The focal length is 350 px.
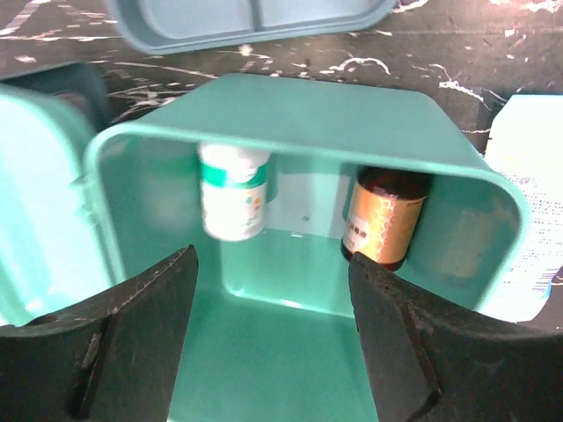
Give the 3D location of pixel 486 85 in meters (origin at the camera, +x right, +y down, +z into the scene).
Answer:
(0.123, -0.074, 0.199)

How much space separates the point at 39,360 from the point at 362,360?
0.272 meters

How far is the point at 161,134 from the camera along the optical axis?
0.387 feet

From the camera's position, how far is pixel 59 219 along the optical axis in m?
0.229

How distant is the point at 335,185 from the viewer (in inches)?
9.85

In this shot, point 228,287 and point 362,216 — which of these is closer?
point 362,216

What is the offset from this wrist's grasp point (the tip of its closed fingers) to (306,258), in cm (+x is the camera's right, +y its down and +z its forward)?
(2.8, 2.0, 14.3)

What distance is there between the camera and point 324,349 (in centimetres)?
29.0

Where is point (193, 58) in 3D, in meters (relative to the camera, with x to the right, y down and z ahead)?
(-0.053, -0.101, 0.223)

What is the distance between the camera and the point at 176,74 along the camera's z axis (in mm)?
231

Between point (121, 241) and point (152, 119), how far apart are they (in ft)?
0.203

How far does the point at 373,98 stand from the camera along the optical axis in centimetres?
18.0

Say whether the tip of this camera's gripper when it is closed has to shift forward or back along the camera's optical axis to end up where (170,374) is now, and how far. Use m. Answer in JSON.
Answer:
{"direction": "back", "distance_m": 0.034}

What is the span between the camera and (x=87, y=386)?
6.6 cm

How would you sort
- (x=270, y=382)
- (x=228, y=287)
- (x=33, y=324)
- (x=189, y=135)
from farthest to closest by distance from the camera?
(x=228, y=287) > (x=270, y=382) > (x=189, y=135) > (x=33, y=324)

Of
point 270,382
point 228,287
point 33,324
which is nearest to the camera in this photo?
point 33,324

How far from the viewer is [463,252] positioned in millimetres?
149

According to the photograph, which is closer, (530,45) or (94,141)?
(94,141)

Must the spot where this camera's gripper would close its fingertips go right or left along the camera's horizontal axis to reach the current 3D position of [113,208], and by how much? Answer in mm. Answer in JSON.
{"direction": "left", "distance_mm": 67}

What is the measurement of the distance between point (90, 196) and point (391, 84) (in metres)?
0.176

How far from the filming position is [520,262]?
0.227 metres

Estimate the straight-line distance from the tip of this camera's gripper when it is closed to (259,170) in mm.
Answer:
80

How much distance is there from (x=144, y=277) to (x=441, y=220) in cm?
14.8

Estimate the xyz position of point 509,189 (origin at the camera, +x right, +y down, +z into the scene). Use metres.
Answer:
(0.071, -0.007, 0.103)

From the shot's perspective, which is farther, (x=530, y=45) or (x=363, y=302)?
(x=530, y=45)

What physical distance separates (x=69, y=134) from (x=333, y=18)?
149 millimetres

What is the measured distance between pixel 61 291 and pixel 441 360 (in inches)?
11.70
